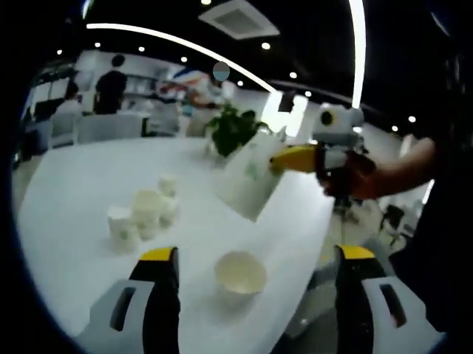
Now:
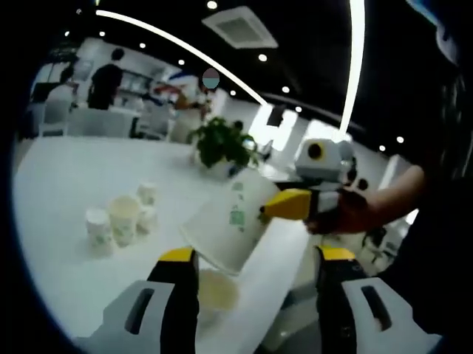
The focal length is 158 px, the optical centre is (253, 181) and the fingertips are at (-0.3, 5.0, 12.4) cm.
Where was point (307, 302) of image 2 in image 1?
[329, 285]
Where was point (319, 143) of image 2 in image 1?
[330, 110]
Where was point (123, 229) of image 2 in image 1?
[147, 223]
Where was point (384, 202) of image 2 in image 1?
[395, 169]
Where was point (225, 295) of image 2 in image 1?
[252, 276]
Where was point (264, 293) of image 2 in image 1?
[290, 275]
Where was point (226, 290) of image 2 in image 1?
[252, 271]
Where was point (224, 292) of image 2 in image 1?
[250, 273]
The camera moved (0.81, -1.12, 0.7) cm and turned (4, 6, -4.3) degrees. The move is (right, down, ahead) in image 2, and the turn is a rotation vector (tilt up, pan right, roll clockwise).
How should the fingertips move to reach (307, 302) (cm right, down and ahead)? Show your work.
Match in image 1: (329, 285)
Lens distortion: too large to triangulate
Estimated depth ~ 24.7 cm
Right of the camera ~ 11.5 cm
Down from the camera ~ 25.9 cm
From the fingertips = (right, down, depth) - fingertips = (11.5, 25.9, 24.7) - (-0.3, 5.0, 12.4) = (11.8, 20.9, 12.3) cm
Between the fingers? no
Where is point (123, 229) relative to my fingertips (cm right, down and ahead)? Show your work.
Match in image 1: (147, 223)
Lens distortion: too large to triangulate
Estimated depth ~ 21.3 cm
Right of the camera ~ -24.6 cm
Down from the camera ~ 9.2 cm
From the fingertips = (right, down, depth) - fingertips = (-24.6, 9.2, 21.3) - (-0.3, 5.0, 12.4) = (-24.3, 4.2, 8.9) cm
Between the fingers? no
